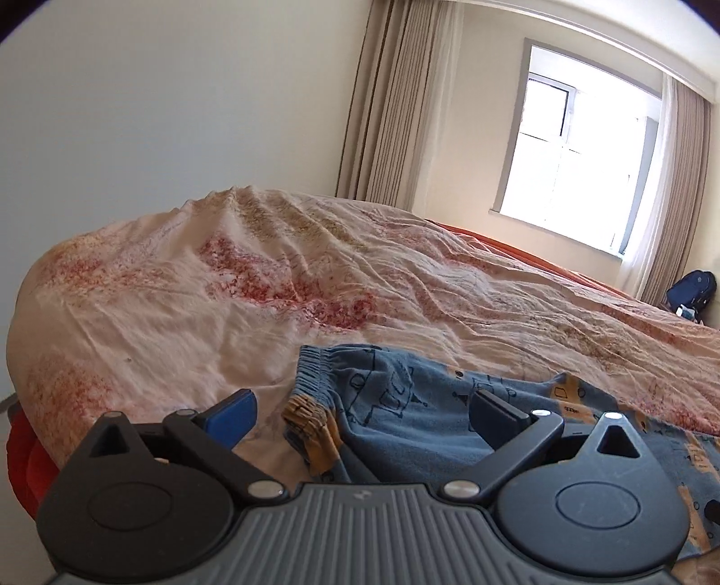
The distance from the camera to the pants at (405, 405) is 21.9 cm.
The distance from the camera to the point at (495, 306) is 46.7 cm.
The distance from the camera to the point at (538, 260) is 127.8 cm.
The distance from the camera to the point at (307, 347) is 23.9 cm.
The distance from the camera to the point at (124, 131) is 89.1 cm.
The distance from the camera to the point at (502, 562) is 4.0 cm.
